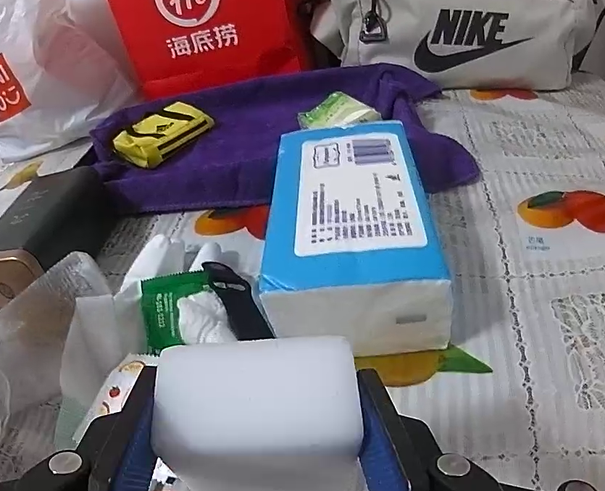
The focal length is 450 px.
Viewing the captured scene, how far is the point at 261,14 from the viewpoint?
475 mm

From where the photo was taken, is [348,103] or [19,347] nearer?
[19,347]

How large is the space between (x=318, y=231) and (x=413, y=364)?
0.084 meters

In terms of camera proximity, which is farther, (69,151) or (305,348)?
(69,151)

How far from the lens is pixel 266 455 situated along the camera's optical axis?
0.094 metres

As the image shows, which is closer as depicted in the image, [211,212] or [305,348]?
[305,348]

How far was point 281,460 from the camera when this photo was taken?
0.096 m

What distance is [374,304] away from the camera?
0.202m

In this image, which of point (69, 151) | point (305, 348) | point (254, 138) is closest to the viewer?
point (305, 348)

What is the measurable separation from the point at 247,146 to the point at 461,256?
24.7 centimetres

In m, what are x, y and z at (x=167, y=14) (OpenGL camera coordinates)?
(-0.161, 0.291, -0.485)

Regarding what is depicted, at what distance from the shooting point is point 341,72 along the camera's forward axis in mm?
482

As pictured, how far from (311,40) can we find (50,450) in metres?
0.535

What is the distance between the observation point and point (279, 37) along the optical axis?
492 mm

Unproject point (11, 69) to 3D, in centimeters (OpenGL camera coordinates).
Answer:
(-36.7, 23.4, -45.5)

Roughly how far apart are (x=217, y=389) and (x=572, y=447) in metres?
0.168

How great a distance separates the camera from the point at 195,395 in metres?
0.101

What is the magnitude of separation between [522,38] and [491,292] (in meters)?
0.343

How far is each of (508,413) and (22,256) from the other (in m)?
0.304

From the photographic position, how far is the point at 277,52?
1.656 feet

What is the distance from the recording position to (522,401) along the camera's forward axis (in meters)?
0.188

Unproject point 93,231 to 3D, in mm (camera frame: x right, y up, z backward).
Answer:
(-169, 13, -334)

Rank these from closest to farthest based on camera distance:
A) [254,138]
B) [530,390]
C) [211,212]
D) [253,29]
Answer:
[530,390]
[211,212]
[254,138]
[253,29]
